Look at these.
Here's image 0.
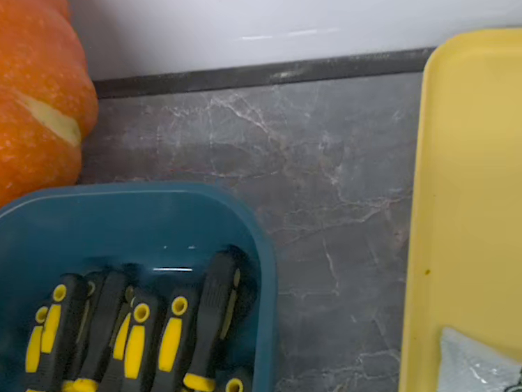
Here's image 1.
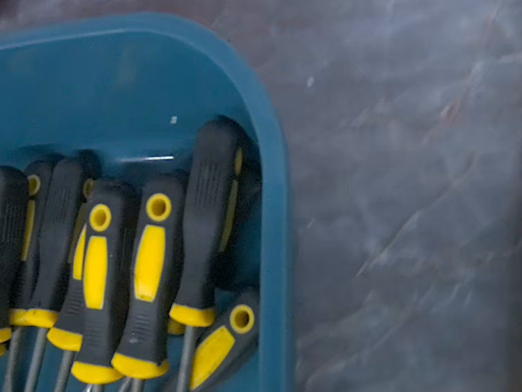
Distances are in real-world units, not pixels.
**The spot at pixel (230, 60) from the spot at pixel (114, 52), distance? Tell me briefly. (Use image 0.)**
Somewhere around 9.5 centimeters.

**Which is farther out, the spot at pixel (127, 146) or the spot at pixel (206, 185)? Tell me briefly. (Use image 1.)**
That's the spot at pixel (127, 146).

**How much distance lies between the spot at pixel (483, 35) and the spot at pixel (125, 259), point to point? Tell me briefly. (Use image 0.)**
Just about 24.1 centimeters.

